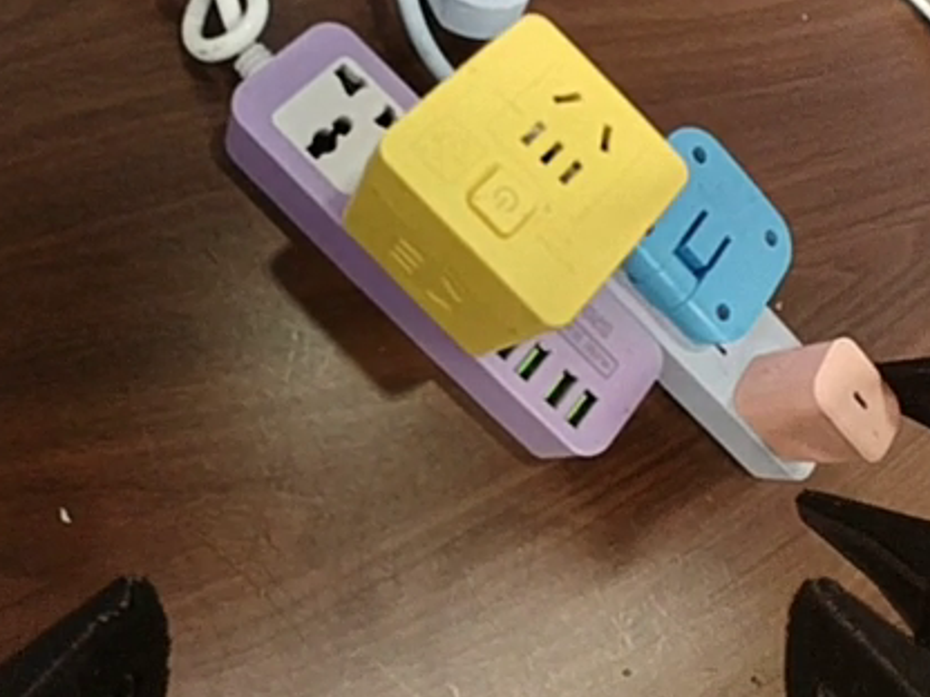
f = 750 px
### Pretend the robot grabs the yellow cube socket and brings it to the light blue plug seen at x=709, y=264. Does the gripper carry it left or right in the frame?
Right

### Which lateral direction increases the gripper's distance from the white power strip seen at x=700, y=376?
Left

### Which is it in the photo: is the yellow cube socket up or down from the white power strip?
Up

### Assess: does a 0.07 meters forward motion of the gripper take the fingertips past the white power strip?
No

